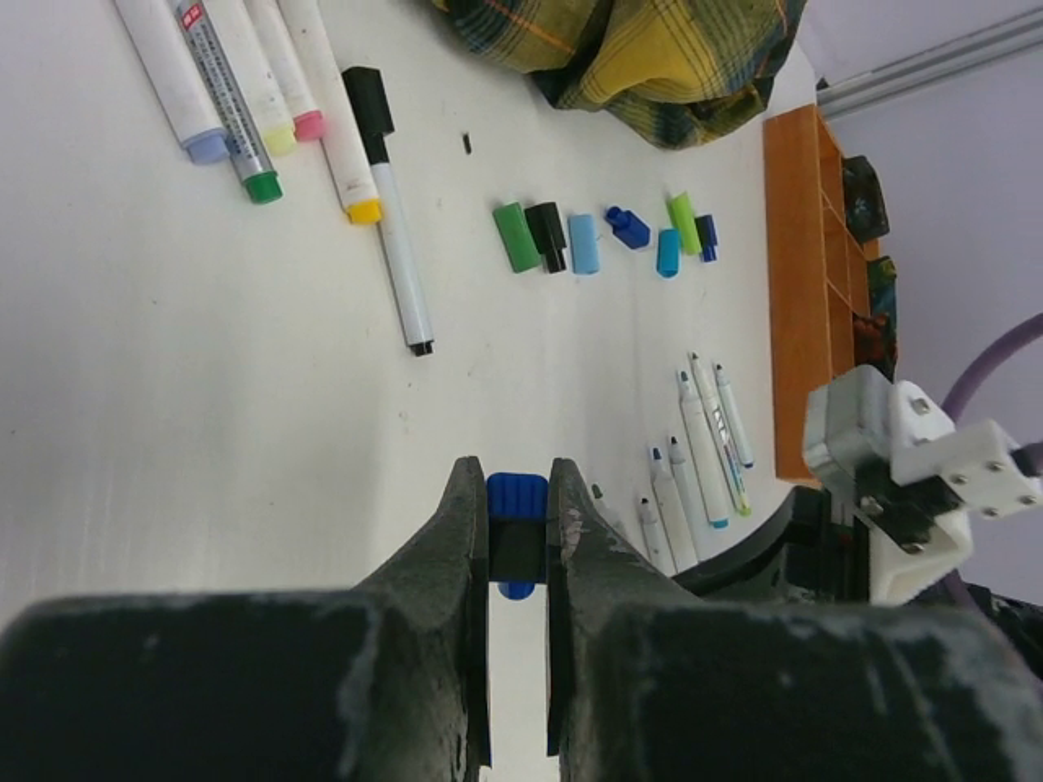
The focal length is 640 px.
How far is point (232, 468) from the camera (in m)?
0.18
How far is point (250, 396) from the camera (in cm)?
19.1
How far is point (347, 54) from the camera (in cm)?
23.2
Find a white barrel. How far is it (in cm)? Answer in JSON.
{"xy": [258, 88], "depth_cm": 19.2}
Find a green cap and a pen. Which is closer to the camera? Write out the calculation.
Green cap: at (682, 215), depth ≈ 42.5 cm
Pen: at (364, 82), depth ≈ 22.2 cm
Depths: 22.2 < 42.5
Closer to the camera: pen
